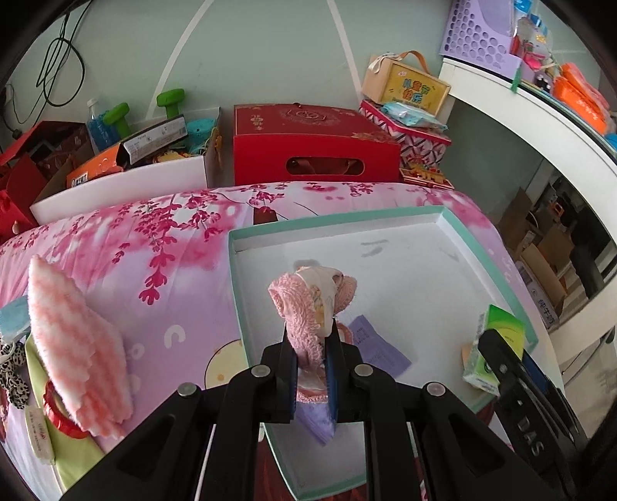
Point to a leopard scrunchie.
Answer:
(12, 378)

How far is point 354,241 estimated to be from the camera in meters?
0.269

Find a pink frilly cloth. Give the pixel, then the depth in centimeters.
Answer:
[309, 305], 10.0 centimeters

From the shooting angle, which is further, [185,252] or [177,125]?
[177,125]

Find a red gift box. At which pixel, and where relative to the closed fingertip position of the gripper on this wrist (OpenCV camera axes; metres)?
[312, 147], offset (0.010, -0.245, 0.253)

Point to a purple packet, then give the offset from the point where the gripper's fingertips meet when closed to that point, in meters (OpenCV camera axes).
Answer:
[376, 347], offset (0.056, 0.031, 0.047)

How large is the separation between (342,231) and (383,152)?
26.8 cm

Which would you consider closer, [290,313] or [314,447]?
[290,313]

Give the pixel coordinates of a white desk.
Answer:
(540,127)

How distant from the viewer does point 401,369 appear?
0.565ft

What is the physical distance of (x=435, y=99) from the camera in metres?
0.466

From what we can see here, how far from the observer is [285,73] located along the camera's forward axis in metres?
0.455

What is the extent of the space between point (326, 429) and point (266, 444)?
4.9cm

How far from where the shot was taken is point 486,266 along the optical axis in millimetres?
248

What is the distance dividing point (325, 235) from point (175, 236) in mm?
176

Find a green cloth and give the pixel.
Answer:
(69,455)

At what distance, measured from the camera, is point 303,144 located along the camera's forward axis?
1.233ft

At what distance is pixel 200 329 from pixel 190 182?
0.238 meters

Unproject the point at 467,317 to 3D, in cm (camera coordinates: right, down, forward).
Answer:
(18.1, 5.9, 21.8)

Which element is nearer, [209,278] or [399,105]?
[209,278]

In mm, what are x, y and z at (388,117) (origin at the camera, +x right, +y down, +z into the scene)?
(192, -352, 460)

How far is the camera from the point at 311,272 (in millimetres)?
112

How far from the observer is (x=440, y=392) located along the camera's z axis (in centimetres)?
6.1
